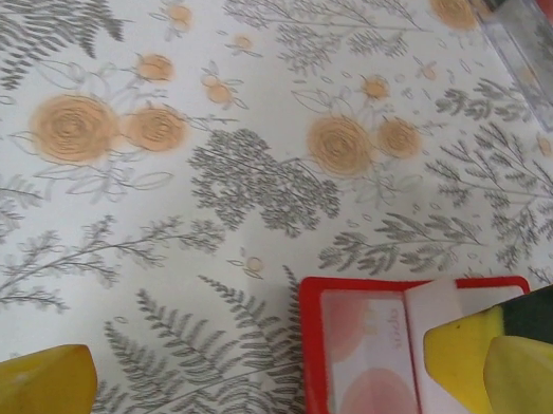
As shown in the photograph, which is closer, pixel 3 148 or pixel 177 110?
pixel 3 148

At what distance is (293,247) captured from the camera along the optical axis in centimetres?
22.0

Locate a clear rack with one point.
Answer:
(532, 57)

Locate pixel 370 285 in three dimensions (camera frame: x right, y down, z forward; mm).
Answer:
(49, 41, 215)

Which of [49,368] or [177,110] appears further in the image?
[177,110]

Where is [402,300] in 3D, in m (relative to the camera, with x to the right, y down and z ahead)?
(0.067, 0.050, 0.217)

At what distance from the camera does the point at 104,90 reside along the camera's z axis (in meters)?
0.23

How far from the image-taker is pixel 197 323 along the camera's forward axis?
195 millimetres

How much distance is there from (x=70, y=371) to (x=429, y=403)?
17.9 cm

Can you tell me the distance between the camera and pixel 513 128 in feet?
0.96

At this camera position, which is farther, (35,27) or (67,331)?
(35,27)

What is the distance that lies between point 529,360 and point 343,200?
0.538ft

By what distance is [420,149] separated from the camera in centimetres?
26.4

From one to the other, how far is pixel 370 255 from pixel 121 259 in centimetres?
13.1

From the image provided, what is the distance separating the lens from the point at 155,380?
7.19 inches

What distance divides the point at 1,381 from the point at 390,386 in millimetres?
173

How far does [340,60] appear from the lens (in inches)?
10.77

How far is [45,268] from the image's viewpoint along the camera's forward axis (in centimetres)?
18.7
